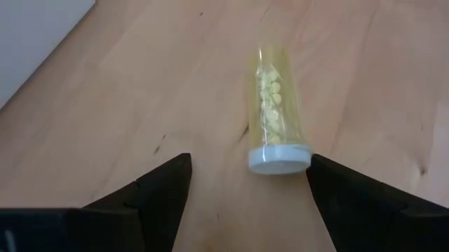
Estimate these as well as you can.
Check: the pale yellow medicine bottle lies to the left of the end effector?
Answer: No.
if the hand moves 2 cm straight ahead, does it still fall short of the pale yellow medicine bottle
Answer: No.
